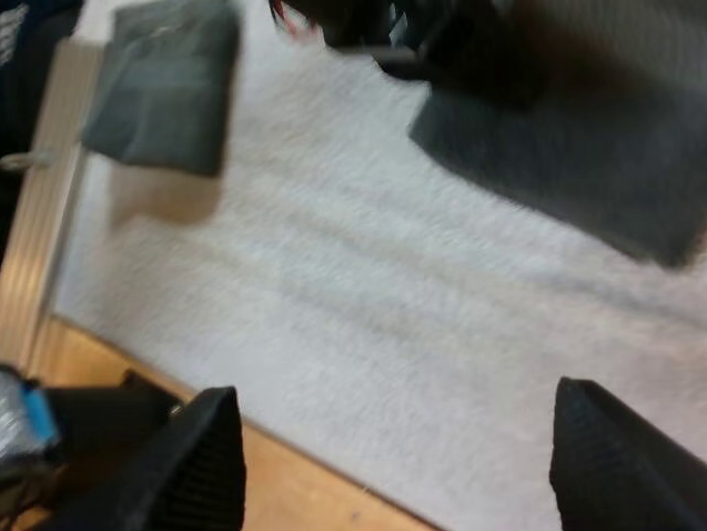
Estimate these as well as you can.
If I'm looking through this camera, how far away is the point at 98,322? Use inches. 24.2 in
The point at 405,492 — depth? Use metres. 0.406 m
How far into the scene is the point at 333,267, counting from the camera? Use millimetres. 460 mm
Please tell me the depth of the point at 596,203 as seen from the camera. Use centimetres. 35.4 cm
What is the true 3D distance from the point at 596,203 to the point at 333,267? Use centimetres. 17.9 cm
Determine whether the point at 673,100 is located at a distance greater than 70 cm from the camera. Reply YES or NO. NO
